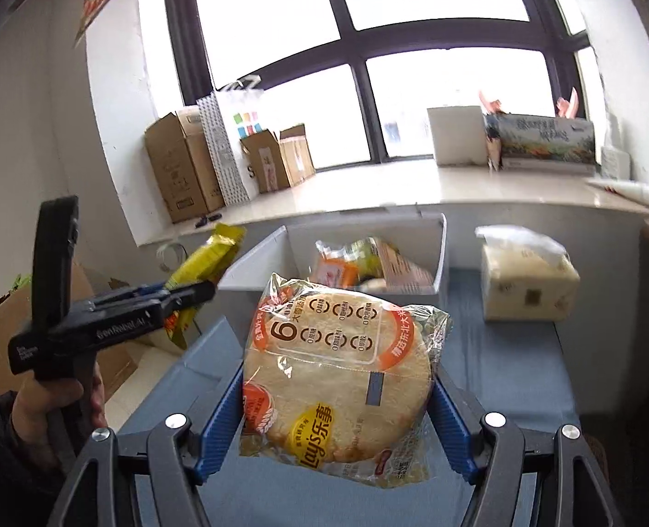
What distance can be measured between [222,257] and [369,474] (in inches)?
8.10

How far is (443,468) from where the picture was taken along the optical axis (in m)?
0.185

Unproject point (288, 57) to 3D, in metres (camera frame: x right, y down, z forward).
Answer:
(-0.142, -0.807, 0.878)

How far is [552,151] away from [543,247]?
0.482 m

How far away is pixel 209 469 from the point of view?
0.201ft

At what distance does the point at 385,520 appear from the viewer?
156 millimetres

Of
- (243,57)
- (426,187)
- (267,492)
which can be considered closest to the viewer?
(267,492)

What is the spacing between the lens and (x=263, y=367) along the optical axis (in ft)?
0.315

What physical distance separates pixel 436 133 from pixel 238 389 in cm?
80.2

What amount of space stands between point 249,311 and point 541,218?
47.5 centimetres

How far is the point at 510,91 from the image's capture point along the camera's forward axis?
0.676 m

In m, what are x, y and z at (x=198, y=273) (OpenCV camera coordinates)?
(-0.108, 0.007, 0.226)

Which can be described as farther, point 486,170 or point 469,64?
point 469,64

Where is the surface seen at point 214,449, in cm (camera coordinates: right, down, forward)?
(-3.4, 5.6, 6.8)

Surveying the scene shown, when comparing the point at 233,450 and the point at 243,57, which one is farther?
the point at 243,57

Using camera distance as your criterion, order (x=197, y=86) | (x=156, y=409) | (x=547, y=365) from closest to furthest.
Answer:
(x=547, y=365) → (x=156, y=409) → (x=197, y=86)

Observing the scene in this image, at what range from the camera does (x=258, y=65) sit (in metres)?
0.960

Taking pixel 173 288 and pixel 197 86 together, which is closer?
pixel 173 288

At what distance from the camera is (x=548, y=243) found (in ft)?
0.893

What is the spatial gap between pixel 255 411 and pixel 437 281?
206 millimetres

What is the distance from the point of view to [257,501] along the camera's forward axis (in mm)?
192

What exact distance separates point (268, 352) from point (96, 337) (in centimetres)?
12.3

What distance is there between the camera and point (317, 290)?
114mm
